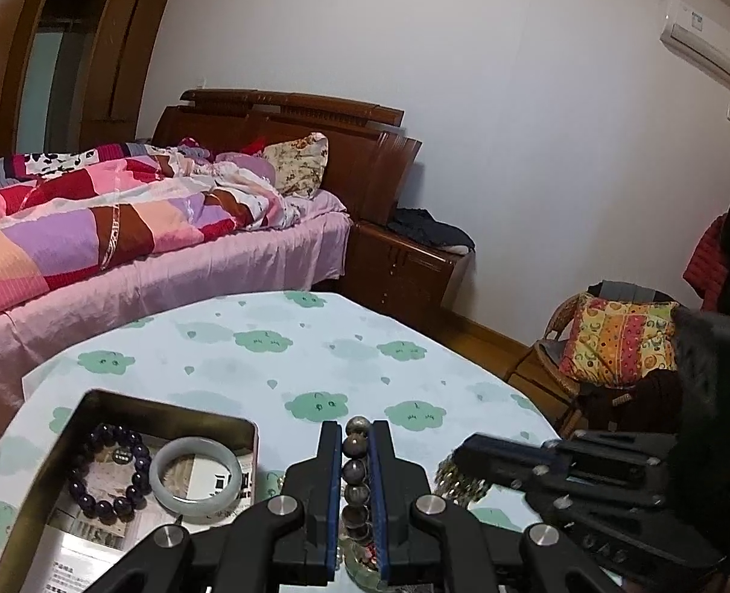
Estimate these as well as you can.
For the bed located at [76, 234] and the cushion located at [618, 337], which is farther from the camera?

cushion

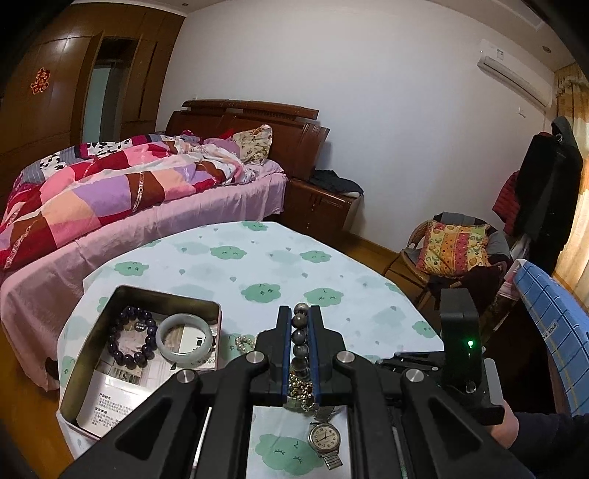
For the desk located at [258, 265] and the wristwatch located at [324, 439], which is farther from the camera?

desk

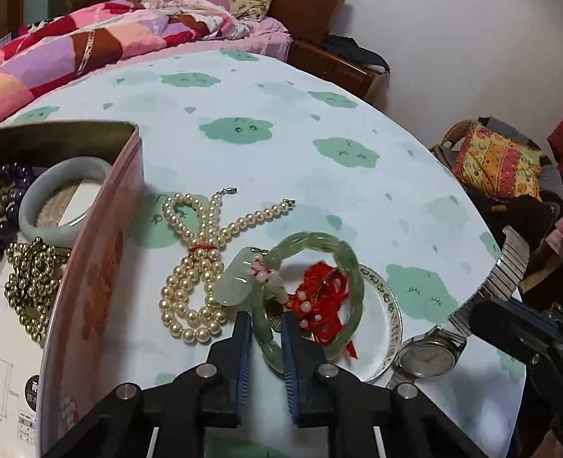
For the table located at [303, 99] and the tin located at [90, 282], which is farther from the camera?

table

